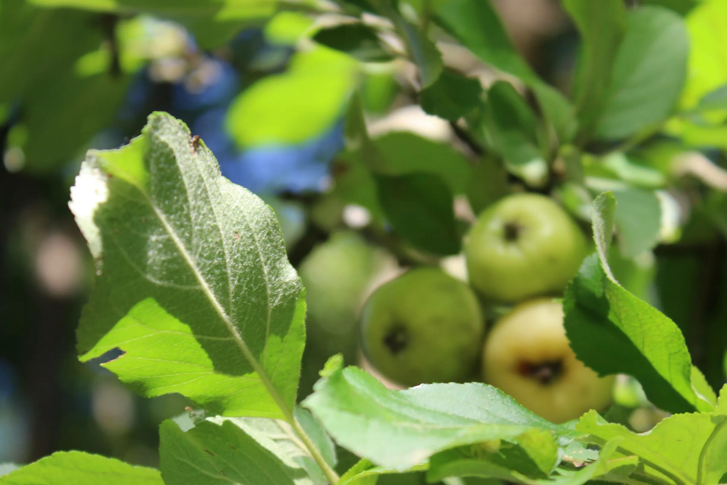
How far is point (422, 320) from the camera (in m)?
0.88
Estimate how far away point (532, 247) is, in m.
0.88
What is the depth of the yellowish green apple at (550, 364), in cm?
86.1
